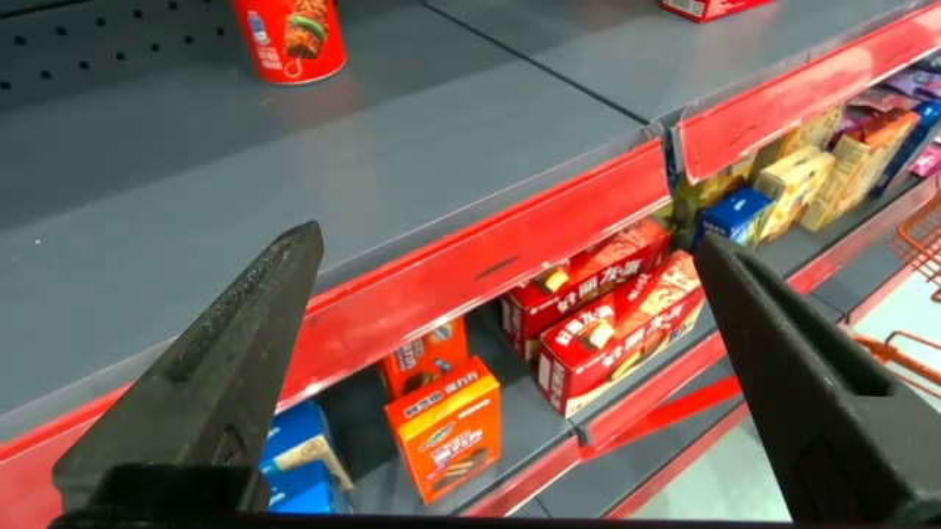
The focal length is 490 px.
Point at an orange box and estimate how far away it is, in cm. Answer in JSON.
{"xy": [446, 416], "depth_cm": 42.4}
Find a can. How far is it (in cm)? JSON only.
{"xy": [288, 27], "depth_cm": 31.0}
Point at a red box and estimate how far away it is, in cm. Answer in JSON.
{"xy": [625, 328], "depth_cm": 54.4}
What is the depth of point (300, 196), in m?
0.259
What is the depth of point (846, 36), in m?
0.352
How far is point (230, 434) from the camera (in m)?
0.081
